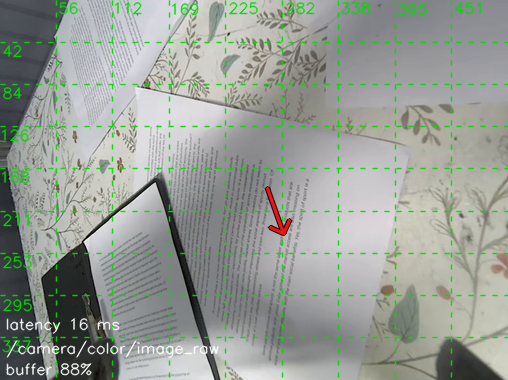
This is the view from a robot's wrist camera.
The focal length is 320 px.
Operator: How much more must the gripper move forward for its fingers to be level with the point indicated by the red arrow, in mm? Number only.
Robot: 133
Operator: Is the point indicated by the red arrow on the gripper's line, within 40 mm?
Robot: No.
